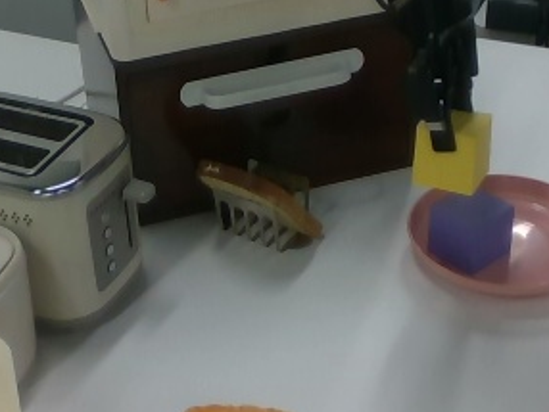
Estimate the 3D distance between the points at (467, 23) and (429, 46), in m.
0.095
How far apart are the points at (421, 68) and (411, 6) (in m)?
0.058
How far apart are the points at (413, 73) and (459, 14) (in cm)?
7.0
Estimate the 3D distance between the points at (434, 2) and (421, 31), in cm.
3.0
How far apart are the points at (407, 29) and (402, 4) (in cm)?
2.5
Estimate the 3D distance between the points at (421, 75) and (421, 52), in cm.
3.0
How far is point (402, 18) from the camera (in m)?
1.091
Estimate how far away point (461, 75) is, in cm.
114.7
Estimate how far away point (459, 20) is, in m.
1.078
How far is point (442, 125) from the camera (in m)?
1.114
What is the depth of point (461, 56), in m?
1.128
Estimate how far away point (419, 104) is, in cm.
110.1
